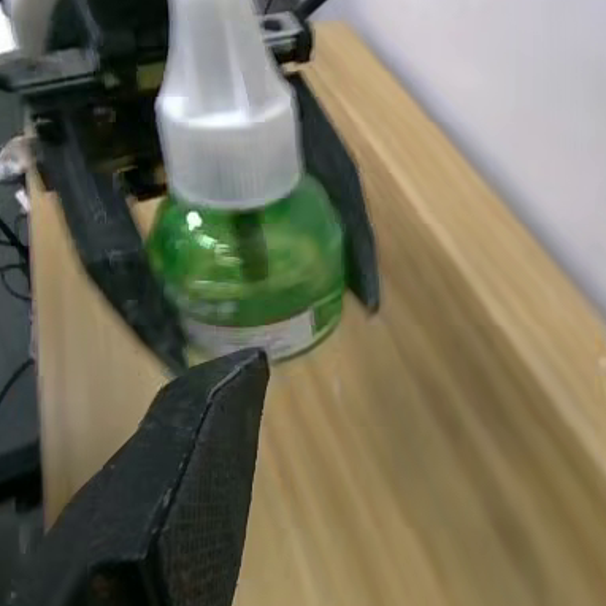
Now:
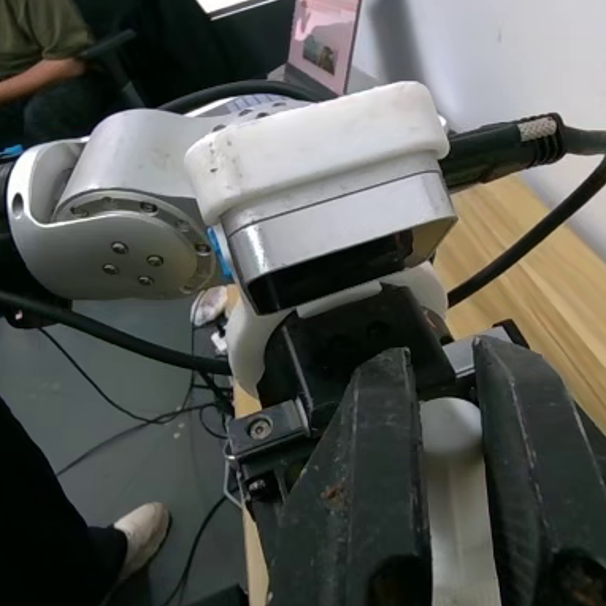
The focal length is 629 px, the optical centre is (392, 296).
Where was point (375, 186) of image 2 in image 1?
out of view
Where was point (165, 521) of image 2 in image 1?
out of view
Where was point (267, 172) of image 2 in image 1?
out of view
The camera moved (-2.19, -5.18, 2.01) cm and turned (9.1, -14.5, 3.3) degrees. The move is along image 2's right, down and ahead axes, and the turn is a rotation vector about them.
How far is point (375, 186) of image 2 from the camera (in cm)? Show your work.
Match in image 1: out of view, so can't triangulate
Depth ≈ 10.6 cm
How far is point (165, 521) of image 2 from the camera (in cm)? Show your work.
Match in image 1: out of view, so can't triangulate
Depth ≈ 114.1 cm
